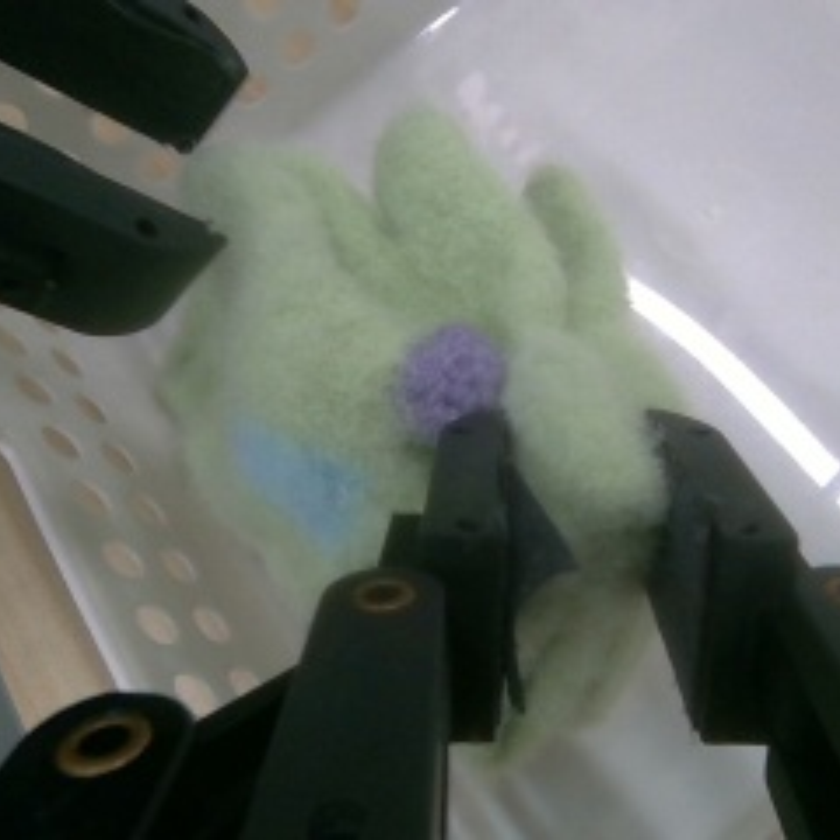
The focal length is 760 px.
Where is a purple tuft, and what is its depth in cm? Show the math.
Position in the image: (453, 372)
Edge pixels: (401, 402), (499, 348)
Size in the image = sqrt((499 - 401)^2 + (402 - 348)^2) = 112 px
Physical size ≈ 1.4 cm
Depth = focal length * physical size / size in the image = 760 * 1.4 / 112 = 9.5 cm
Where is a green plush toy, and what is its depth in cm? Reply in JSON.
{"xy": [341, 330], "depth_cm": 9.6}
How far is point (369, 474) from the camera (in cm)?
9.2
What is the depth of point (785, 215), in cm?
16.8
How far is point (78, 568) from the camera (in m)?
0.13
